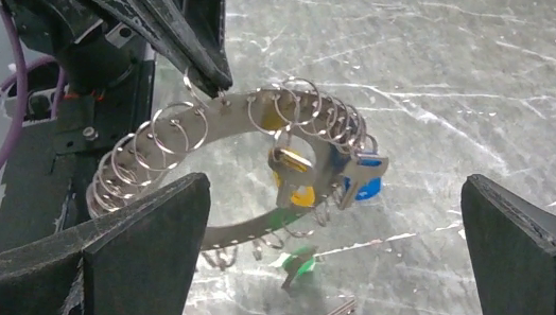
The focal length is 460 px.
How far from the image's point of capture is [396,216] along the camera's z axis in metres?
0.368

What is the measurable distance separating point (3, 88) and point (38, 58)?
45 mm

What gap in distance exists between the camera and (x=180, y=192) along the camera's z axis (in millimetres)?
133

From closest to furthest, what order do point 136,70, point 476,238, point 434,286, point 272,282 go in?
point 476,238
point 434,286
point 272,282
point 136,70

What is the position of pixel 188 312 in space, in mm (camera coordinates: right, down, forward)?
(-63, 112, 358)

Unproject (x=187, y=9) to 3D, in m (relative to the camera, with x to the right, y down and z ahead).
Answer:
(-0.041, -0.068, 0.215)

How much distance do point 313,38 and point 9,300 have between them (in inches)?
18.30

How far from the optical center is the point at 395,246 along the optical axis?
0.354 meters

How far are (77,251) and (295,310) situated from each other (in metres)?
0.273

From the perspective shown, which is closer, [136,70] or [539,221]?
[539,221]

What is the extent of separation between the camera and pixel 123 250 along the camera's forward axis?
0.335 ft

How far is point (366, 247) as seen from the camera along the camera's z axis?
35.9 centimetres

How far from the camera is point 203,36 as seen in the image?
0.211 m

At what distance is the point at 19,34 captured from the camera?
43.0 cm

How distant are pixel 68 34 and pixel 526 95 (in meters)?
0.417

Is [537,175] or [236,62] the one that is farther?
[236,62]

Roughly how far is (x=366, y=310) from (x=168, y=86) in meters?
0.304

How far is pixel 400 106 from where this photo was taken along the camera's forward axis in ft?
1.412

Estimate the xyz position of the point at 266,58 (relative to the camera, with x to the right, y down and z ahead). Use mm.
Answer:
(-11, -106, 498)

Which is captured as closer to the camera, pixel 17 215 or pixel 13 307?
pixel 13 307

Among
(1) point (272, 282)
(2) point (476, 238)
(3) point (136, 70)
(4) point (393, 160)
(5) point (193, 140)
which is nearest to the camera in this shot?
(2) point (476, 238)

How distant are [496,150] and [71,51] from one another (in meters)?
0.392

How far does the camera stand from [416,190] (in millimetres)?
378
